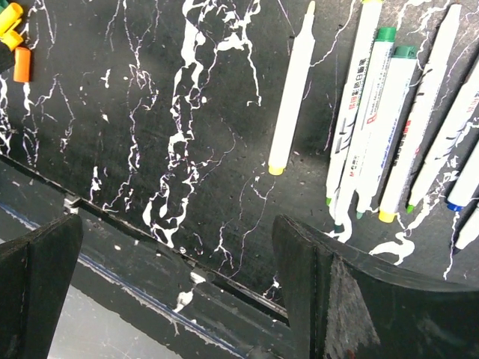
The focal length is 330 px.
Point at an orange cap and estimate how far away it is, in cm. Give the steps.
Location: (22, 52)
Edge pixels: (21, 82), (23, 47)
Size in the image = sqrt((23 - 21)^2 + (82 - 47)^2) = 35 px
Real size: about 3.1 cm
Depth = focal length * real size / size in the image = 330 * 3.1 / 35 = 29.2 cm
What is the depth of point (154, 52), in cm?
25.1
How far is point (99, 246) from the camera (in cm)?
36.3
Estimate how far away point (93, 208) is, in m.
0.35
